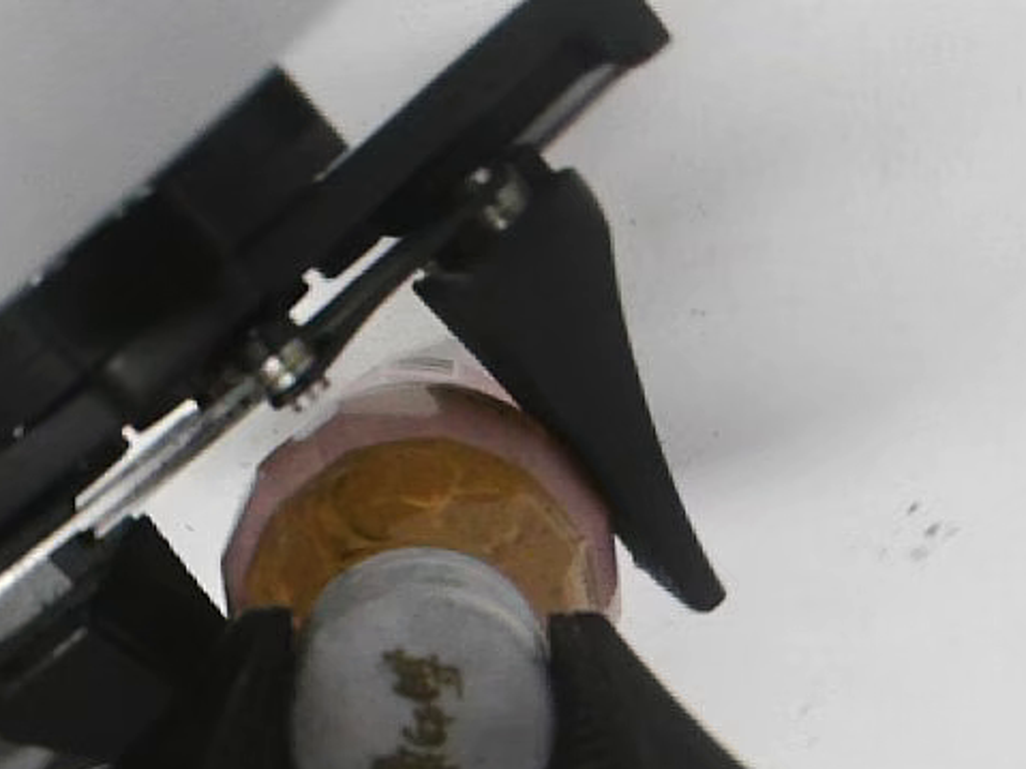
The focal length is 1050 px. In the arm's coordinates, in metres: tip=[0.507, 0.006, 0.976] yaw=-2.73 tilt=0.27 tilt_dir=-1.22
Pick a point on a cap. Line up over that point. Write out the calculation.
Cap: at (420, 727)
Spot straight below the gripper: (425, 694)
Error right in the image: about -0.001 m
Error up in the image: about 0.002 m
Image right, in the arm's axes = (cos(yaw), sin(yaw)) = (cos(-2.73), sin(-2.73)) = (-0.916, -0.400)
Image up, in the arm's axes = (-sin(yaw), cos(yaw)) = (0.400, -0.916)
Move = error right * image right + error up * image up = -0.001 * (-0.916, -0.400) + 0.002 * (0.400, -0.916) = (0.002, -0.001) m
Goal = tip + move = (0.507, 0.006) + (0.002, -0.001) = (0.509, 0.005) m
Length of the move = sqrt(0.002^2 + (-0.001)^2) = 0.002 m
Lined up before moving (within 0.02 m)? 0.002 < 0.02, so yes
